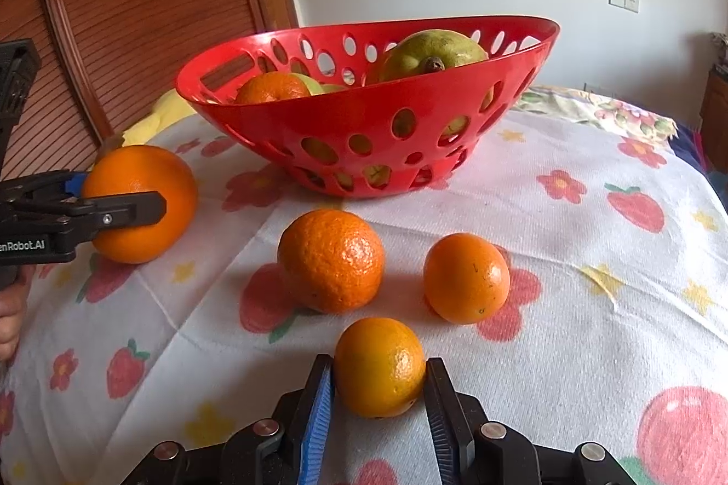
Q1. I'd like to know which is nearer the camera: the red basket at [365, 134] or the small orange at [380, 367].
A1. the small orange

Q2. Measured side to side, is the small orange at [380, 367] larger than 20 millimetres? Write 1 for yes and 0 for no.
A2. 1

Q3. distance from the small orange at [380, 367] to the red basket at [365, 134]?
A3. approximately 93 millimetres

